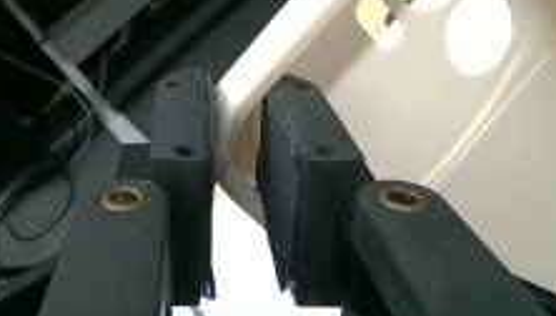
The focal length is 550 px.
### How far into the scene is the spot at pixel (38, 154), counting from the camera? I need it in meters.
~1.68 m

### Compute the depth of the spot at pixel (229, 23) in camera coordinates. I need it in meters.
~1.81 m

### closer one? the spot at pixel (91, 68) / the spot at pixel (319, 314)
The spot at pixel (319, 314)

### Determine whether the spot at pixel (1, 63) or the spot at pixel (406, 237) is closer to the camera.
The spot at pixel (406, 237)

### Does the spot at pixel (149, 73) lie beyond 0.7 m of the camera?
Yes

